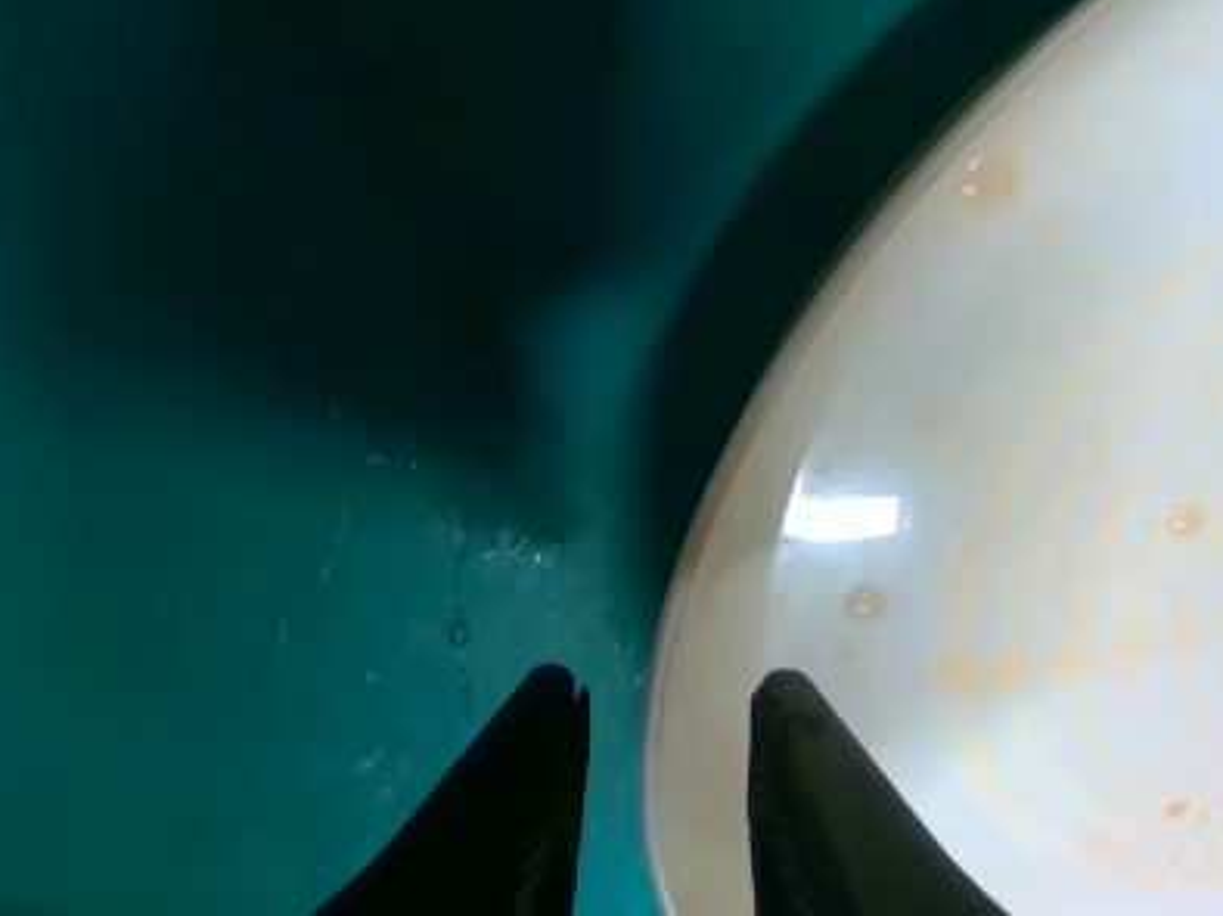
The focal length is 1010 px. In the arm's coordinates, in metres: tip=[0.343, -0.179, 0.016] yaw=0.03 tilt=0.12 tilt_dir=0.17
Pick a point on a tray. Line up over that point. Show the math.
Tray: pixel (48, 423)
Going straight down, the gripper lands at: (641, 598)
Offset right in the picture: about -0.056 m
Offset up in the picture: about 0.025 m
Picture right, in the arm's axes = (cos(yaw), sin(yaw)) = (cos(0.03), sin(0.03)) = (1.000, 0.030)
Picture up, in the arm's axes = (-sin(yaw), cos(yaw)) = (-0.030, 1.000)
Move = offset right * picture right + offset up * picture up = -0.056 * (1.000, 0.030) + 0.025 * (-0.030, 1.000) = (-0.057, 0.023) m
New position = tip + move = (0.343, -0.179) + (-0.057, 0.023) = (0.286, -0.156) m
Length of the move = sqrt((-0.057)^2 + 0.023^2) = 0.061 m
Already lined up (within 0.02 m)? 0.061 >= 0.02, so no
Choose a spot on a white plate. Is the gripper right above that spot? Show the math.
White plate: pixel (1162, 482)
Going straight down, the gripper lands at: (641, 598)
Offset right in the picture: about 0.055 m
Offset up in the picture: about 0.014 m
Picture right, in the arm's axes = (cos(yaw), sin(yaw)) = (cos(0.03), sin(0.03)) = (1.000, 0.030)
Picture up, in the arm's axes = (-sin(yaw), cos(yaw)) = (-0.030, 1.000)
Move = offset right * picture right + offset up * picture up = 0.055 * (1.000, 0.030) + 0.014 * (-0.030, 1.000) = (0.055, 0.016) m
New position = tip + move = (0.343, -0.179) + (0.055, 0.016) = (0.398, -0.163) m
Length of the move = sqrt(0.055^2 + 0.016^2) = 0.057 m
Lined up (within 0.02 m)? 0.057 >= 0.02, so no
